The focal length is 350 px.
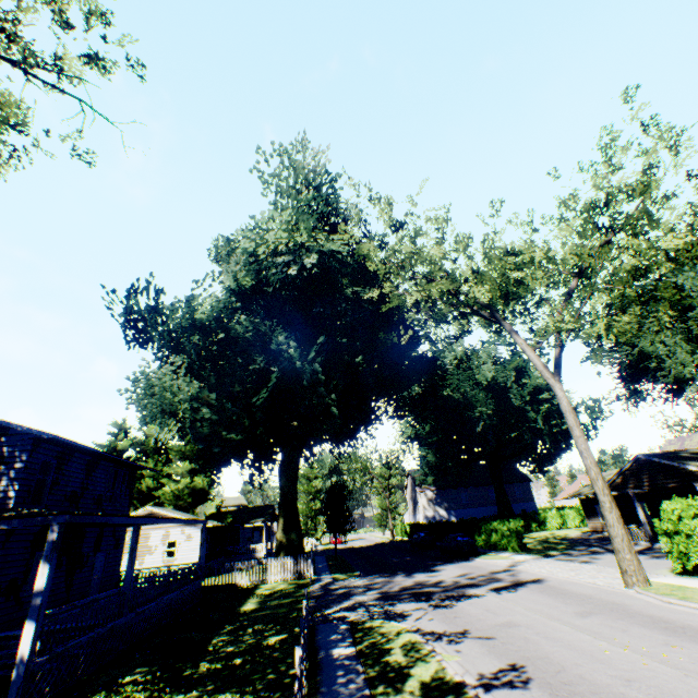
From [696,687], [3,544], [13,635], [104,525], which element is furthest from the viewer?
[104,525]

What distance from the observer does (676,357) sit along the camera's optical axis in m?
30.2

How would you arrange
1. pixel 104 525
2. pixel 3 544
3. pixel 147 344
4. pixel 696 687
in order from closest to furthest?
pixel 696 687 < pixel 3 544 < pixel 104 525 < pixel 147 344

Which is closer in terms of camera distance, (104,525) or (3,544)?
(3,544)

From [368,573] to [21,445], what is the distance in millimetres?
22447

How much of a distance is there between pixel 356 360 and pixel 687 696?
22115 mm

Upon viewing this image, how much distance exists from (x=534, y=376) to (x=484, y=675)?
145ft

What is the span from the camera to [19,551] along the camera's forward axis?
47.1 ft

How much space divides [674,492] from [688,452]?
18.9 feet

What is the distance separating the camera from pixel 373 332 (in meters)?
36.2

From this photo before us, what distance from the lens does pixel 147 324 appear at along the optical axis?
22.9 meters

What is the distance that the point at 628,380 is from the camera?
3928 centimetres

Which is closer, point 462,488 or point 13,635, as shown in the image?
point 13,635

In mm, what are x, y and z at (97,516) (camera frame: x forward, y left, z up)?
(11445, 8244, -5490)

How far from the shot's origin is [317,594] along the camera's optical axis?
63.7 ft

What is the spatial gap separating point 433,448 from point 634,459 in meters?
33.1

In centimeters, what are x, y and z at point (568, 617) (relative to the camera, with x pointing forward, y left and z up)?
(1148, -723, -885)

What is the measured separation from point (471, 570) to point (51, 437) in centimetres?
2377

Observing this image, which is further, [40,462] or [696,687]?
[40,462]

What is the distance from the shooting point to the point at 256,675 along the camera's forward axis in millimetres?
9523

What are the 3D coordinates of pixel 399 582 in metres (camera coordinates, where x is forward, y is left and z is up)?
(20.36, -2.96, -13.65)

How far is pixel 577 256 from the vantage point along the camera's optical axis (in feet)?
63.9

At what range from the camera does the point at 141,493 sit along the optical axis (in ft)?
164
